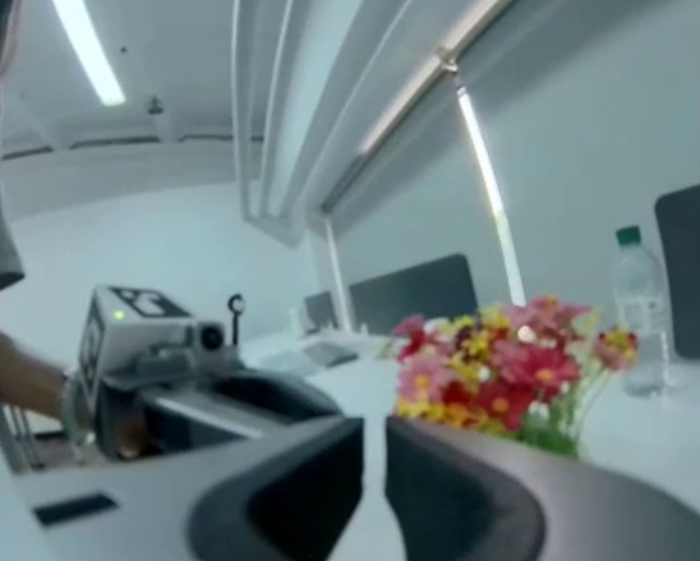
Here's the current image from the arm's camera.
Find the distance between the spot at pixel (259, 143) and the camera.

It's 323.7 centimetres away.

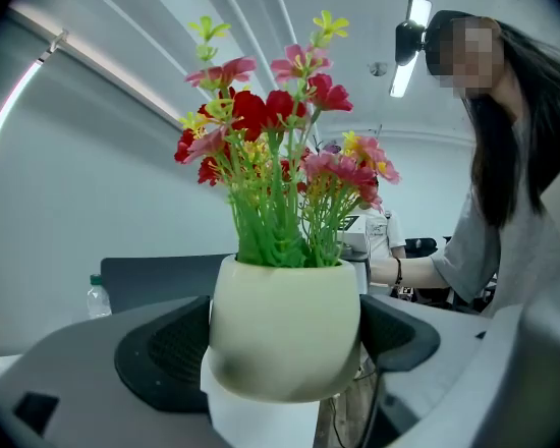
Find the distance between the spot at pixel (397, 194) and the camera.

It's 178.9 centimetres away.

